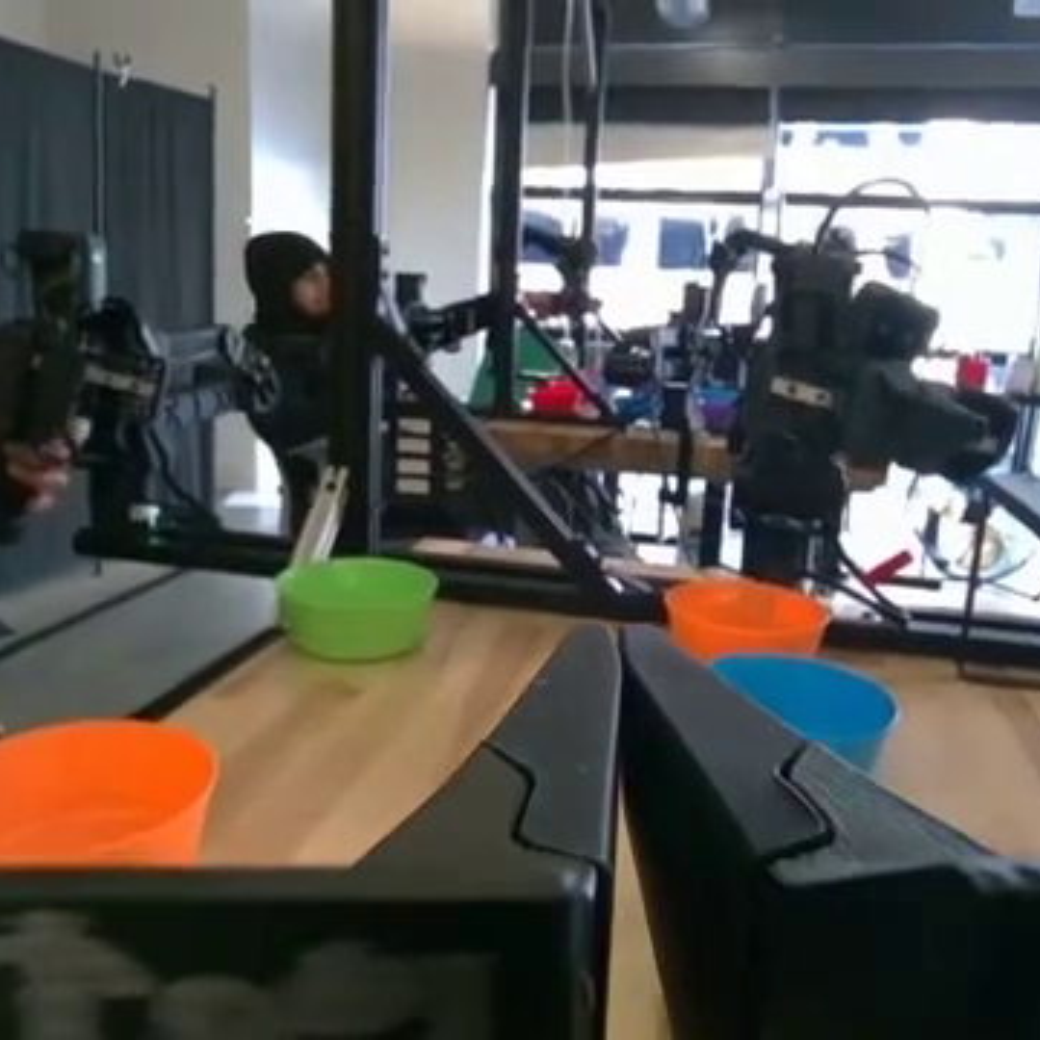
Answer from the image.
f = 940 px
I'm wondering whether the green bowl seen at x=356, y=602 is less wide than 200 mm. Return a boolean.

True

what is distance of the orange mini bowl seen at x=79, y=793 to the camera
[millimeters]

It's roughly 438 mm from the lens.

